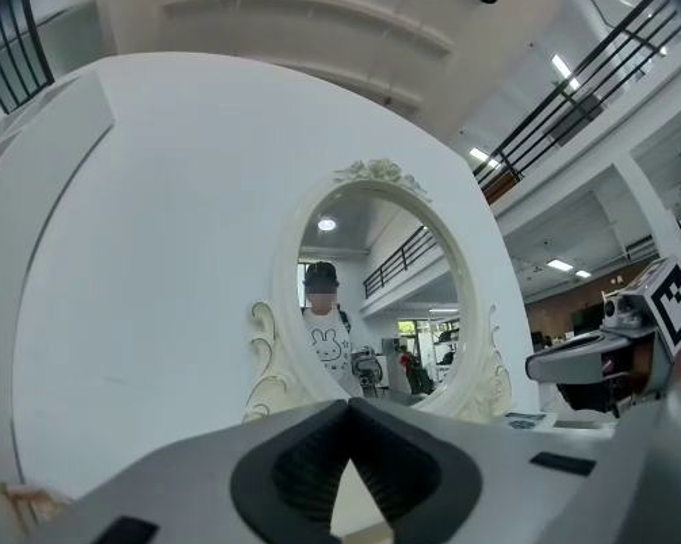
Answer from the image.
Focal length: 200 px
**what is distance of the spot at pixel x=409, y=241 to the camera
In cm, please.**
56.4 cm

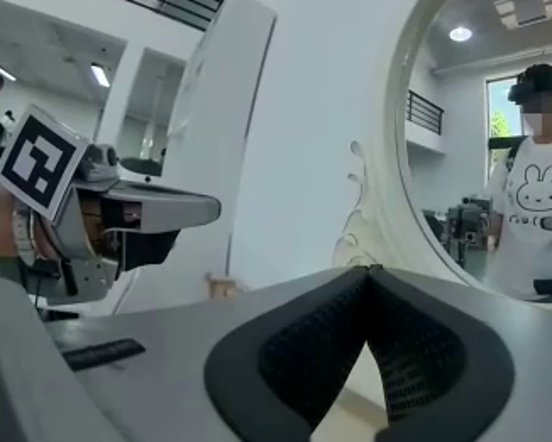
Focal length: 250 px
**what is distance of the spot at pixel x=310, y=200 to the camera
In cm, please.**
60.5 cm

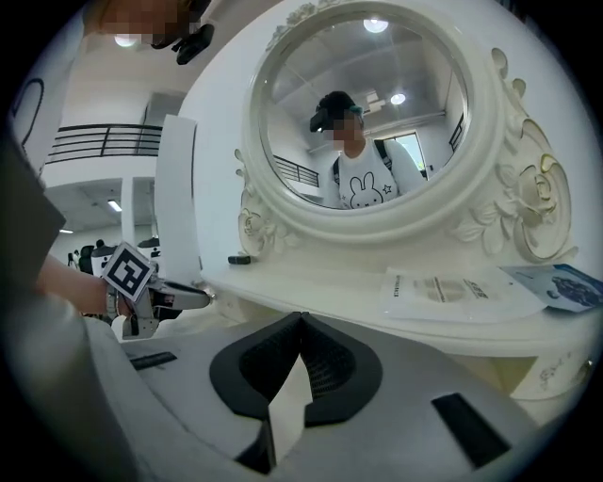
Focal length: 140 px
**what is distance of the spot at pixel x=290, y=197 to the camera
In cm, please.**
25.2 cm

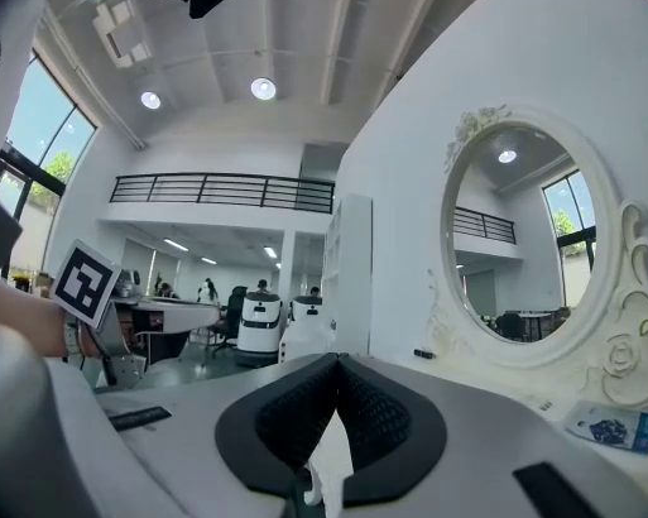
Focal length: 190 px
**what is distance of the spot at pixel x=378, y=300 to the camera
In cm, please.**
118.8 cm

